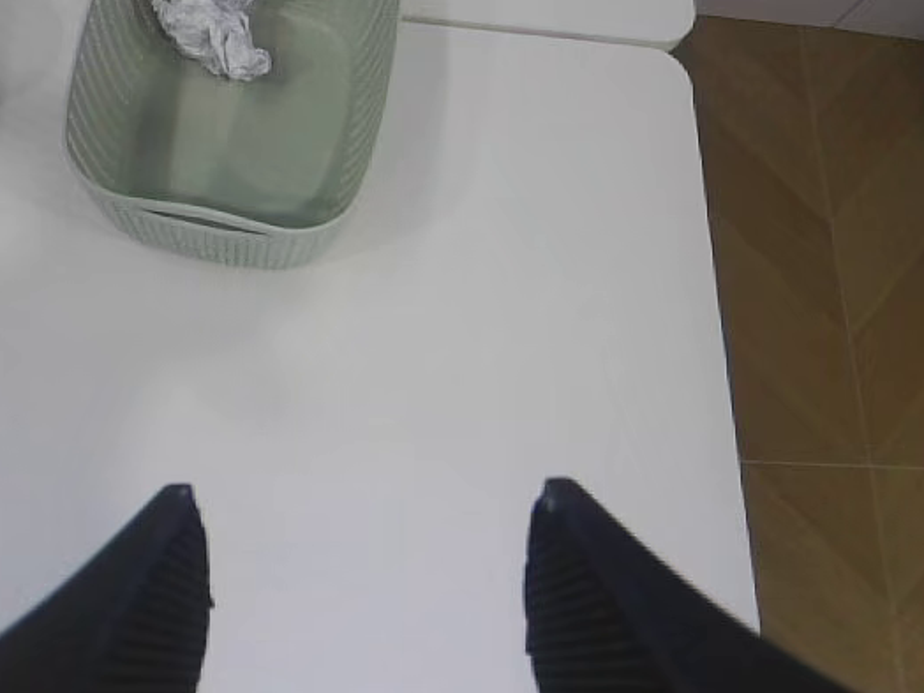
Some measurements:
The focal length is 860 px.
fingertip-to-paper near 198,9 distance:
16.9 inches.
the basket near 210,168 sideways correction:
3.3 inches left.
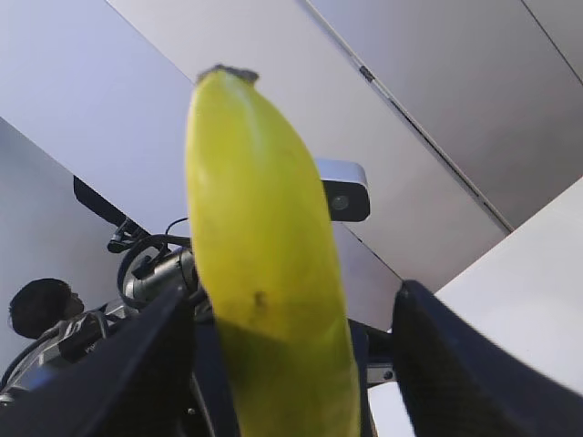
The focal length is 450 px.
fingertip-to-banana distance:
0.9 inches.
